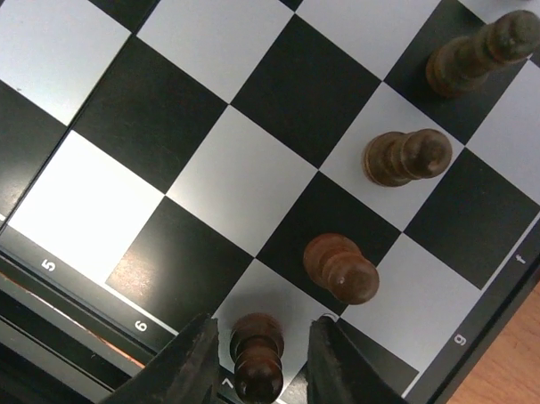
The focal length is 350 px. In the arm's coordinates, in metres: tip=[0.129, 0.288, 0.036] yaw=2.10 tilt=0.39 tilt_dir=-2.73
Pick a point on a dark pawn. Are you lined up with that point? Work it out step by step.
Dark pawn: pixel (257, 344)
Spot straight below the gripper: (267, 336)
Gap right in the image: about -0.002 m
Gap up in the image: about -0.001 m
Image right, in the arm's axes = (cos(yaw), sin(yaw)) = (cos(2.10), sin(2.10)) = (-0.505, 0.863)
Image up, in the arm's axes = (-sin(yaw), cos(yaw)) = (-0.863, -0.505)
Move = gap right * image right + gap up * image up = -0.002 * (-0.505, 0.863) + (-0.001) * (-0.863, -0.505) = (0.002, -0.001) m
Goal = tip + move = (0.129, 0.288) + (0.002, -0.001) = (0.131, 0.287) m
Distance to move = sqrt(0.002^2 + (-0.001)^2) = 0.002 m
Lined up (within 0.02 m)? 0.002 < 0.02, so yes
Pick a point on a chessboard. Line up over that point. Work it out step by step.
Chessboard: pixel (172, 144)
Spot straight below the gripper: (267, 336)
Gap right in the image: about -0.027 m
Gap up in the image: about 0.053 m
Image right, in the arm's axes = (cos(yaw), sin(yaw)) = (cos(2.10), sin(2.10)) = (-0.505, 0.863)
Image up, in the arm's axes = (-sin(yaw), cos(yaw)) = (-0.863, -0.505)
Move = gap right * image right + gap up * image up = -0.027 * (-0.505, 0.863) + 0.053 * (-0.863, -0.505) = (-0.032, -0.050) m
Goal = tip + move = (0.129, 0.288) + (-0.032, -0.050) = (0.097, 0.238) m
Distance to move = sqrt((-0.032)^2 + (-0.050)^2) = 0.059 m
Lined up before moving (within 0.02 m)? 0.059 >= 0.02, so no
